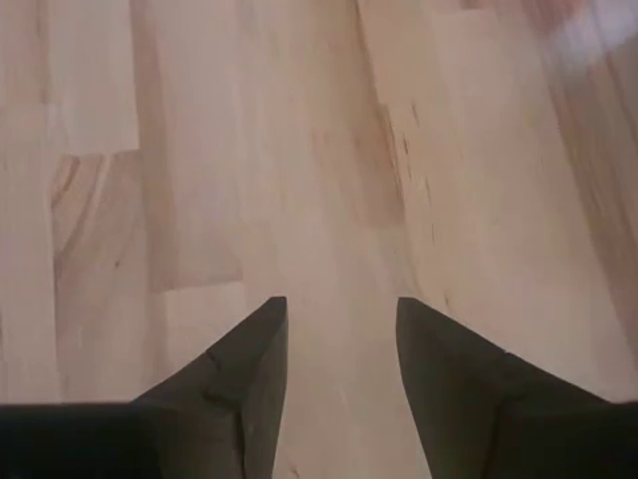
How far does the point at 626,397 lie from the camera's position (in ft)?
0.768

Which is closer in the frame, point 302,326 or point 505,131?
point 302,326

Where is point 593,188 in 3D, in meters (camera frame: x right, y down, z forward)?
(0.165, -0.031, 0.263)

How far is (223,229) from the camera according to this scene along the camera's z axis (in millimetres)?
226

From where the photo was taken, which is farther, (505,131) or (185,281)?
(505,131)

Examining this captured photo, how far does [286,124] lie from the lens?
246 mm

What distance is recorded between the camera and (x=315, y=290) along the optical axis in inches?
8.83

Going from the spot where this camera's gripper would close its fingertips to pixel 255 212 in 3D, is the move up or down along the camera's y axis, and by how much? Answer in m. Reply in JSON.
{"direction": "up", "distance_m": 0.034}

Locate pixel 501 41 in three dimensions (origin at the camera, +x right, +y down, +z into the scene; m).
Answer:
(0.118, -0.127, 0.281)

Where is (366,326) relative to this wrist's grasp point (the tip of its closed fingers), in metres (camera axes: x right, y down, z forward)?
(0.017, 0.026, 0.114)

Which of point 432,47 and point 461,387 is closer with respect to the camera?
point 461,387

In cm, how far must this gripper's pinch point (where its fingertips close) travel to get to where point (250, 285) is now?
11.9

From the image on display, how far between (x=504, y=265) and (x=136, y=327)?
0.648 ft

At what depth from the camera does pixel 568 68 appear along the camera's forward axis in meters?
0.283

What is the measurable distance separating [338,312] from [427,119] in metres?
0.127

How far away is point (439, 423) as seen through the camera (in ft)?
0.268

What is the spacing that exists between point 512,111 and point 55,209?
26.7cm

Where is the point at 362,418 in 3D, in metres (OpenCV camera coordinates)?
(0.021, 0.088, 0.212)

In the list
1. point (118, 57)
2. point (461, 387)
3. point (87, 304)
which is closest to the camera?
point (461, 387)

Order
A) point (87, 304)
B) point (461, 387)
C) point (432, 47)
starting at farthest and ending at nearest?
1. point (432, 47)
2. point (87, 304)
3. point (461, 387)

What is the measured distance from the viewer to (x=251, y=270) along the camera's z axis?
222mm

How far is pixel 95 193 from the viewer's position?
8.70 inches

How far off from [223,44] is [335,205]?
118 millimetres

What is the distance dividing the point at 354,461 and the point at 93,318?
0.144 meters

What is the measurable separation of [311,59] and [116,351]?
0.195 m

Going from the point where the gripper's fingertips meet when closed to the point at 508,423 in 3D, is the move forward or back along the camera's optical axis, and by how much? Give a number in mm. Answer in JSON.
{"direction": "back", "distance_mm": 50}

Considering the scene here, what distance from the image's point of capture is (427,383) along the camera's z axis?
0.285 ft
